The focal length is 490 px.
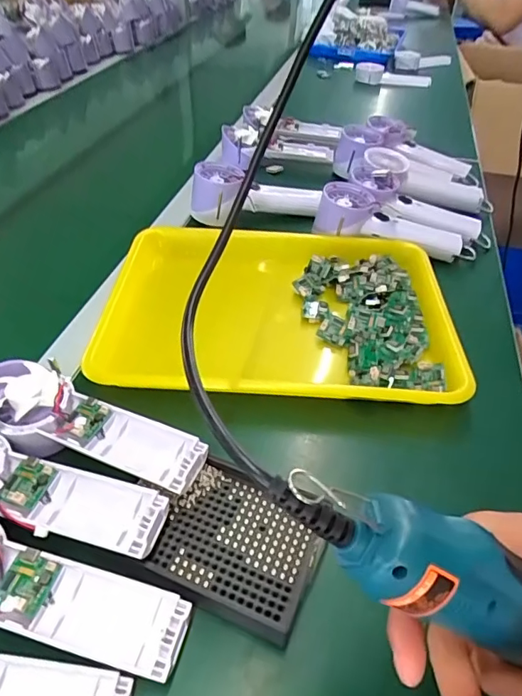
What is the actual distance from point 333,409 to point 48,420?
0.226 m

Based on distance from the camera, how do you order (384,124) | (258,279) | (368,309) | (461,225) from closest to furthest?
(368,309) → (258,279) → (461,225) → (384,124)

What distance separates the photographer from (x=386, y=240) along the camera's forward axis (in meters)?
0.577

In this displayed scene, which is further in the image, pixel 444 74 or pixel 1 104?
pixel 444 74

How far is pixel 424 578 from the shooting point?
0.567 feet

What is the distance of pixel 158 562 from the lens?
0.311 m

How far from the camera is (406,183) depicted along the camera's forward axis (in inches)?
25.57

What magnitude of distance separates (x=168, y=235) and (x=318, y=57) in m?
0.823

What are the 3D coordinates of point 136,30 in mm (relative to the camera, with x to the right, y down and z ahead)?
(-289, -734, 1138)

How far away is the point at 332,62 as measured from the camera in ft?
3.649

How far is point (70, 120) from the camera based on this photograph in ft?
3.595

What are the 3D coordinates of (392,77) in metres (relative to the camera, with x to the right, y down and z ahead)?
(0.282, -0.582, 1.055)

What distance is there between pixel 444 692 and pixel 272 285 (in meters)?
0.404

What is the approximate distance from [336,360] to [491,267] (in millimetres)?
275

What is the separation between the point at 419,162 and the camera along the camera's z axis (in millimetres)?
713

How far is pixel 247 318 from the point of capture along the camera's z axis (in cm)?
50.8

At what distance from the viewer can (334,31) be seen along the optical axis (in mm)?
1132

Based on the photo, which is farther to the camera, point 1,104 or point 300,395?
point 1,104

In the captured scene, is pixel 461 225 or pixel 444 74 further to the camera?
pixel 444 74

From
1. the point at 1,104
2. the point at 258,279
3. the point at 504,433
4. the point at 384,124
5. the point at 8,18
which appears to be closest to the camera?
the point at 504,433

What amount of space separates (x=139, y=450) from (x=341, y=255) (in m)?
0.332

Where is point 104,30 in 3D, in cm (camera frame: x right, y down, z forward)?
(-34.9, -70.5, 109.2)

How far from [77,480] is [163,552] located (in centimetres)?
7.5
